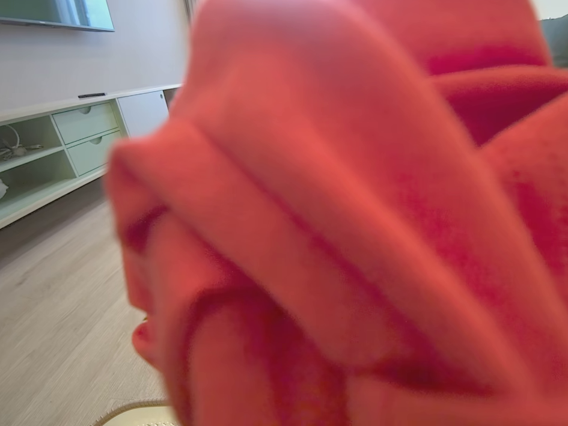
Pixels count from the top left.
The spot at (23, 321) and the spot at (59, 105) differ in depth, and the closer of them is the spot at (23, 321).
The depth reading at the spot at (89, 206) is 1.63 m.
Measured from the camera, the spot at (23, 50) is 1.56 m away.
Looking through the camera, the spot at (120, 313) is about 0.89 m away.
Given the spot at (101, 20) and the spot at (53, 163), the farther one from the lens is the spot at (101, 20).
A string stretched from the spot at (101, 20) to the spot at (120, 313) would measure 1.95 m.
